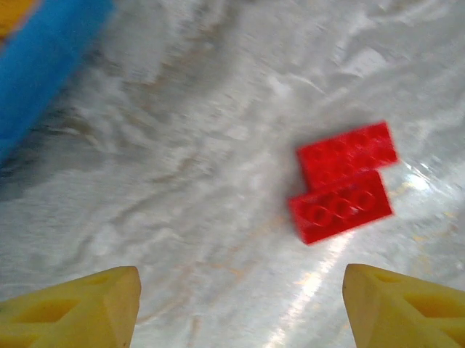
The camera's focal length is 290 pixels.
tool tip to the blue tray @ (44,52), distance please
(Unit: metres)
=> Roughly 0.166 metres
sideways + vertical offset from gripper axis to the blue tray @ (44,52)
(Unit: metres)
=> Left: 0.112 metres; up: 0.065 metres
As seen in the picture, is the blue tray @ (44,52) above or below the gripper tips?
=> Above
